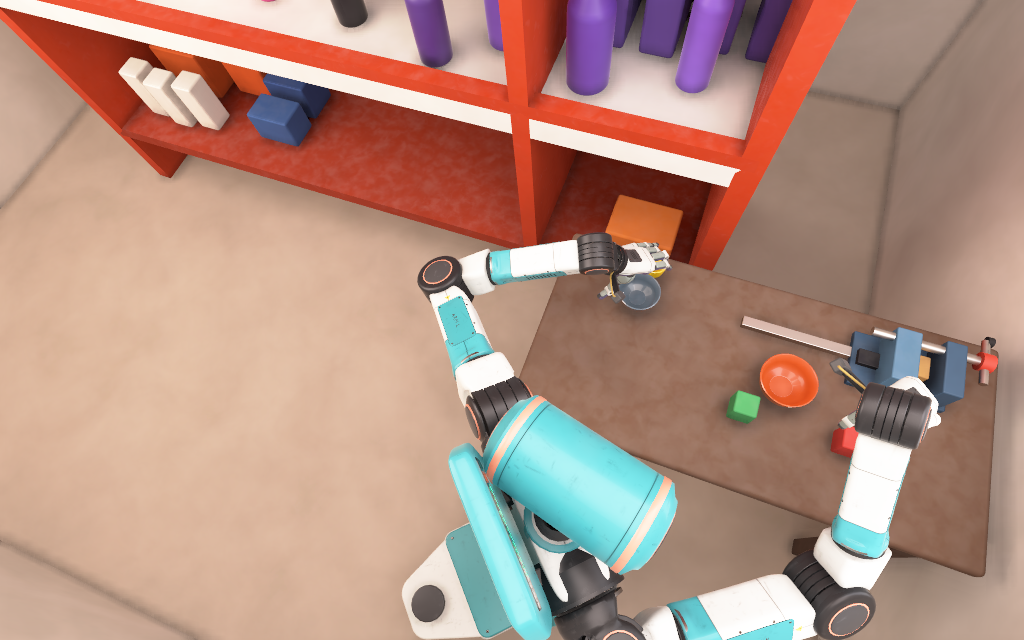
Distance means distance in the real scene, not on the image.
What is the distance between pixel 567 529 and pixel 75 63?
253.6 cm

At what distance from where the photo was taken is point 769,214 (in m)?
2.352

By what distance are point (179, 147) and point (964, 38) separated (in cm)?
306.1

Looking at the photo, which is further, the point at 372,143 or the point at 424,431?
the point at 372,143

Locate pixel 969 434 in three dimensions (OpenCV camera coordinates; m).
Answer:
(0.970, 0.243, 1.194)

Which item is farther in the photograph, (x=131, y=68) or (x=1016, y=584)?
(x=131, y=68)

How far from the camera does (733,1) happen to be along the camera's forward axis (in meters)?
1.187

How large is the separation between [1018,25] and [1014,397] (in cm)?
125.7

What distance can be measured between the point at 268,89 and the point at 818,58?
2000 millimetres

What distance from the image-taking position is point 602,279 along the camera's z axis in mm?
1401

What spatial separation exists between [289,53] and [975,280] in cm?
194.5

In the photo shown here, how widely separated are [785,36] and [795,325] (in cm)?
62.5

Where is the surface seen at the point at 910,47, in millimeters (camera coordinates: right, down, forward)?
(1598, -1093, 2259)

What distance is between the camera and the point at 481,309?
227.6 centimetres

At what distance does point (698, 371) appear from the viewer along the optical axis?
1291 millimetres

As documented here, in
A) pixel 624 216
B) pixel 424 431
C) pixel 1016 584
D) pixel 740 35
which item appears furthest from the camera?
pixel 424 431

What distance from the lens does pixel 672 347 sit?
1318mm

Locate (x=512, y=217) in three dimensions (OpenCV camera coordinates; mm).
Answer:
(2, -373, 2048)

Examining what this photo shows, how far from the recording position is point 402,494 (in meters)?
2.011

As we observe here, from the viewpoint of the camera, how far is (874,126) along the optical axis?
248.9 centimetres

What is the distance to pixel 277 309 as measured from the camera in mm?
2345

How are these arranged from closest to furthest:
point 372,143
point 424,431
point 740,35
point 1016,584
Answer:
point 1016,584, point 740,35, point 424,431, point 372,143

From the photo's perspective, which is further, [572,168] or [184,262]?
[184,262]
